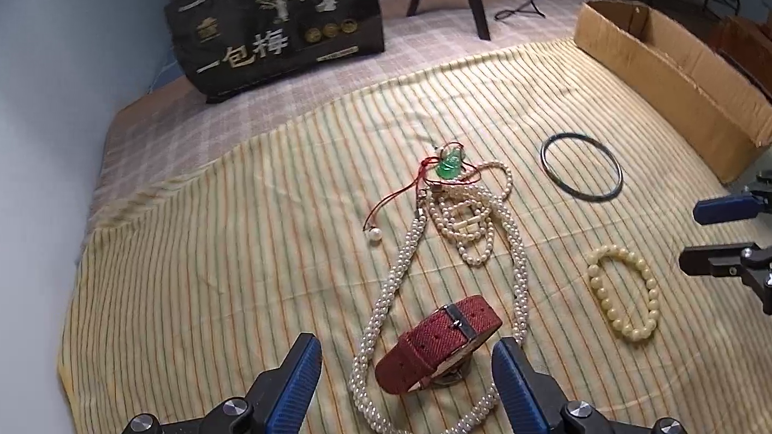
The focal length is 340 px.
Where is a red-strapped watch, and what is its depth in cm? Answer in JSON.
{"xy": [437, 348], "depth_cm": 13.4}
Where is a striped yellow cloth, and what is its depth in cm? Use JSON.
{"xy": [200, 279], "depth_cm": 21.7}
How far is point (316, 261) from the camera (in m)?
0.22
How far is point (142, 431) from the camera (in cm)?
5.1
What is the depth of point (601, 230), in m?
0.21
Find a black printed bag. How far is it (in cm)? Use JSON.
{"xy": [303, 8], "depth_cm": 27.7}
